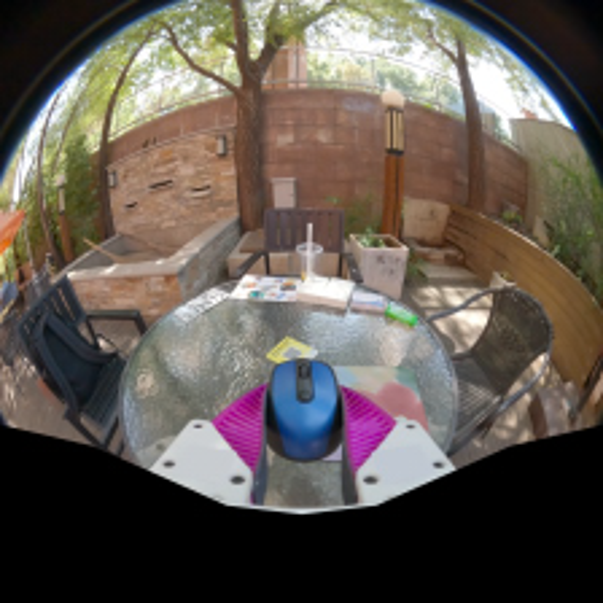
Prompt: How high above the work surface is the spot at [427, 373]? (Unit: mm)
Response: 0

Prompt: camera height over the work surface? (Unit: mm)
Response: 368

